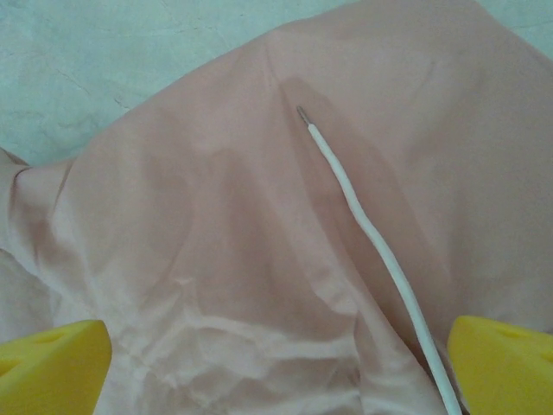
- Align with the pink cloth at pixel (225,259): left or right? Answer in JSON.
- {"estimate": "left"}
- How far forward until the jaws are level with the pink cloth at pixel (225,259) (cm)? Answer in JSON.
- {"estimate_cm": 9.1}
